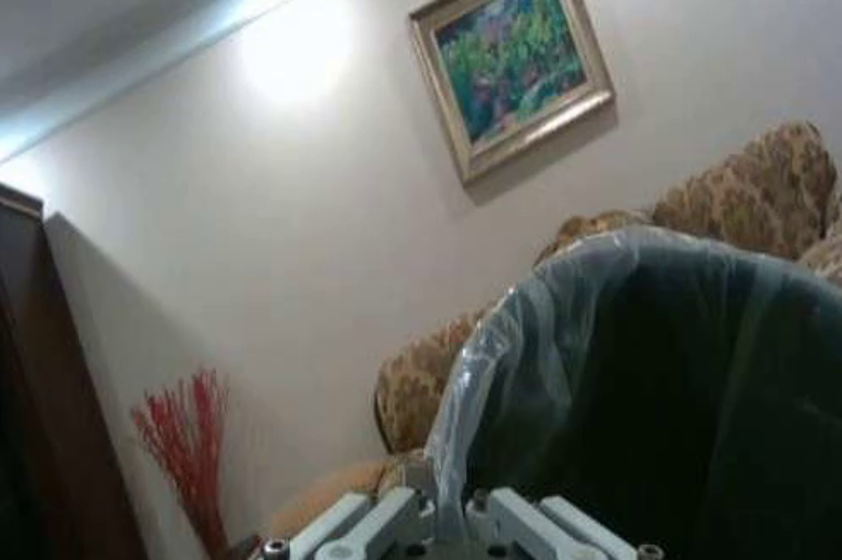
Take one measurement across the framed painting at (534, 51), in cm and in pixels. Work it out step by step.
Physical span ~ 78.8 cm
Edge pixels: (431, 88), (591, 32)
Span in pixels = sqrt((591 - 431)**2 + (88 - 32)**2) = 170 px
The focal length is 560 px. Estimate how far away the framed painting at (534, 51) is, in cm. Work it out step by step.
Distance = focal length * physical span / span in pixels = 560 * 78.8 / 170 = 259.6 cm
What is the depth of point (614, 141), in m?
2.624
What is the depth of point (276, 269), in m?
2.549
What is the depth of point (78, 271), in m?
2.525
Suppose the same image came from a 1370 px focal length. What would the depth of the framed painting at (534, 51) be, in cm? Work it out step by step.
Distance = focal length * physical span / span in pixels = 1370 * 78.8 / 170 = 635.0 cm
